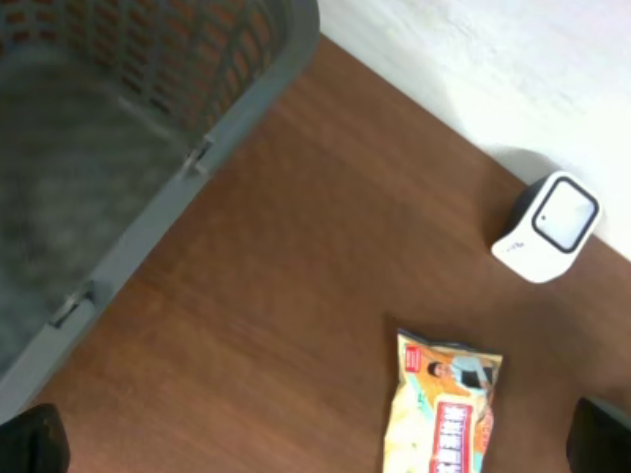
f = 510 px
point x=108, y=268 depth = 10.2 inches
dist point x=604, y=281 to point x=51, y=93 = 29.9 inches
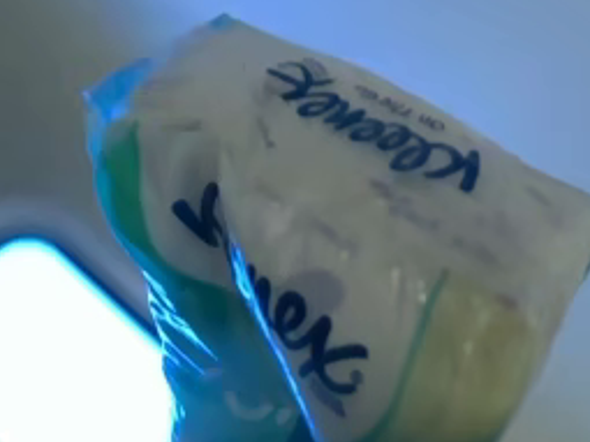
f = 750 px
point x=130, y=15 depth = 8.6 inches
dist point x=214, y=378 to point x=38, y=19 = 6.8 inches
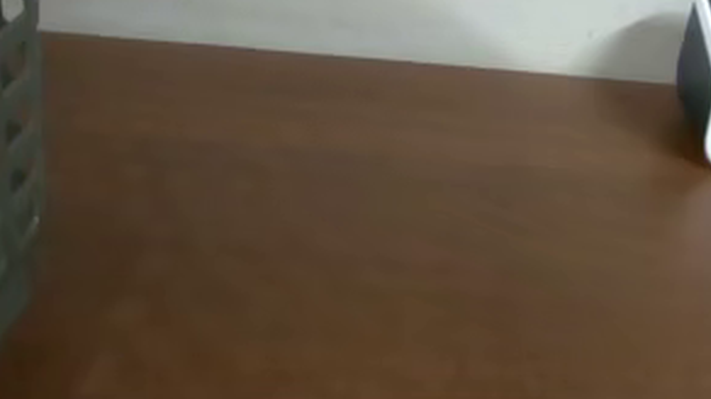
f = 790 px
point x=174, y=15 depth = 24.7 inches
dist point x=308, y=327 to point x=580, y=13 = 14.3 inches
